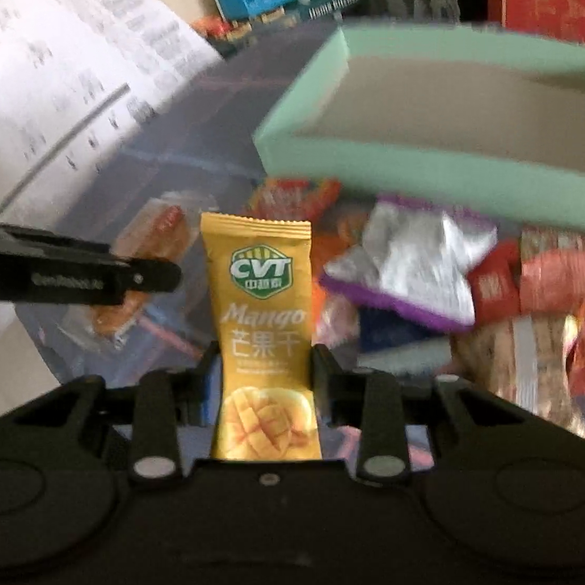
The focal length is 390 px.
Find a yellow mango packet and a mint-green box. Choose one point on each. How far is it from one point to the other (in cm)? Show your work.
Yellow mango packet: pixel (259, 260), depth ≈ 11.7 cm
Mint-green box: pixel (522, 128), depth ≈ 30.9 cm
Gap in the image plane ≈ 28.2 cm
Depth gap = 30.9 − 11.7 = 19.2 cm
Distance = √(gap in the image plane² + depth gap²) = √(28.2² + 19.2²) = 34.1 cm
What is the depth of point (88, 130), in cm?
53.8
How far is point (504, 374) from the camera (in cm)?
15.9
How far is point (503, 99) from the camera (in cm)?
34.2
